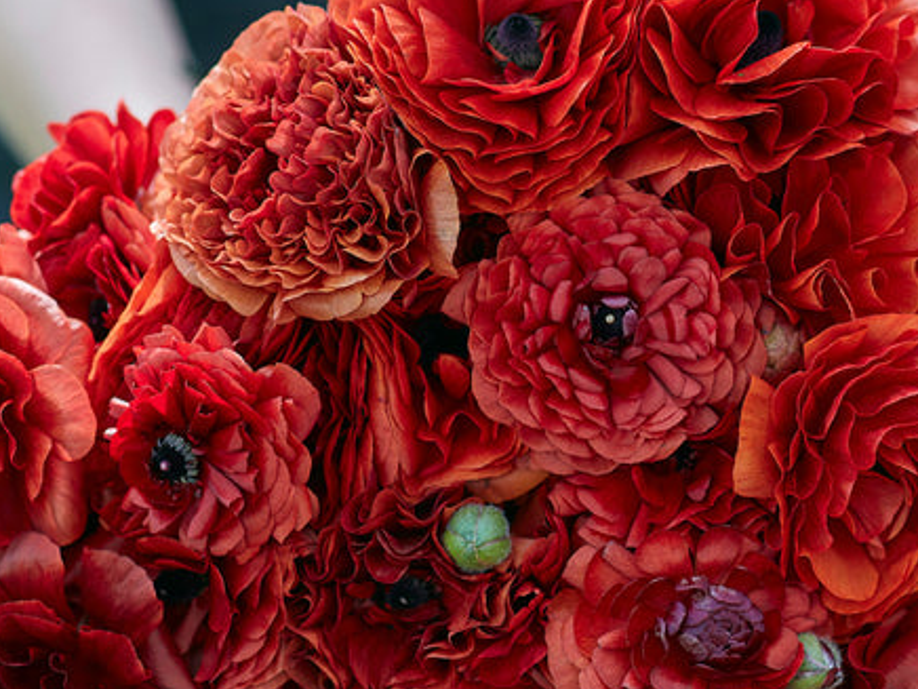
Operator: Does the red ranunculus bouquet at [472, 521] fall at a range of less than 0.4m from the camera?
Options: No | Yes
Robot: No
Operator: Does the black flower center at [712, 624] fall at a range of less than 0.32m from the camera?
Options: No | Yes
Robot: No
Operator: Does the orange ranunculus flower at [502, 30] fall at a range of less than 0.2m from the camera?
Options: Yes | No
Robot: No
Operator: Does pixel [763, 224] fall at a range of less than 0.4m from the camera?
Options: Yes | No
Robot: No
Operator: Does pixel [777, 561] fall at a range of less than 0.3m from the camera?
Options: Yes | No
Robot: No
